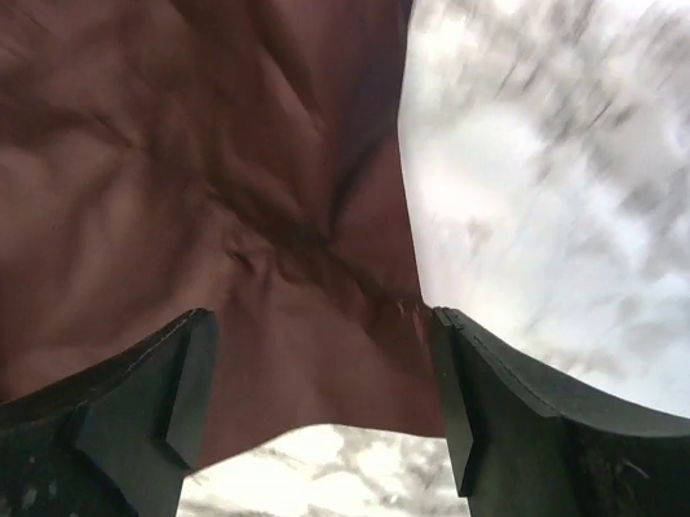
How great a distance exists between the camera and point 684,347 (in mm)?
257

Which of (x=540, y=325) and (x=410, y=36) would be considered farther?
(x=540, y=325)

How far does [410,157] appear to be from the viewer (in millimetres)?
201

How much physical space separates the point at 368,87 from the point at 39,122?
0.123 meters

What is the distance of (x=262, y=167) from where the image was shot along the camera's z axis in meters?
0.200

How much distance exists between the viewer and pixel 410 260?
0.732ft

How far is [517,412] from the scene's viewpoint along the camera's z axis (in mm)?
79

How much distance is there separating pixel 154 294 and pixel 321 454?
0.420 ft

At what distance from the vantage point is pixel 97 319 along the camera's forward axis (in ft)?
0.744

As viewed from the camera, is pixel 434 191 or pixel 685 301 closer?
pixel 434 191

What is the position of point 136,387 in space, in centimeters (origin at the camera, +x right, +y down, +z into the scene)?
(-3.8, 2.4, 9.3)

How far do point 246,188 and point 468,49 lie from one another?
0.099 meters

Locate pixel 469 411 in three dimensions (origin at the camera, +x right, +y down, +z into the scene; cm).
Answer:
(2.7, 3.3, 10.9)

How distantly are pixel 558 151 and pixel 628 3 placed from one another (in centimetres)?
5.6

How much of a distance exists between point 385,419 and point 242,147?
157mm

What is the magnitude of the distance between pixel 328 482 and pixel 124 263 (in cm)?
16.9

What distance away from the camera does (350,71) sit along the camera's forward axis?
18.4 cm

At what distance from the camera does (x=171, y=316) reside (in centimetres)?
22.8

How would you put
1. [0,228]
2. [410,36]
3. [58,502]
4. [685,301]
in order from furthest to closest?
[685,301] → [0,228] → [410,36] → [58,502]

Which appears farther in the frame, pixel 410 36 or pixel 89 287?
pixel 89 287

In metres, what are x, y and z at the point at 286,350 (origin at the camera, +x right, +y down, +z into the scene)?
(-0.028, 0.044, 0.243)

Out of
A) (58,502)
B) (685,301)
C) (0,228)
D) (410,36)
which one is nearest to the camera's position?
(58,502)

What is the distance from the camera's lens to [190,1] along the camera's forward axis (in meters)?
0.170
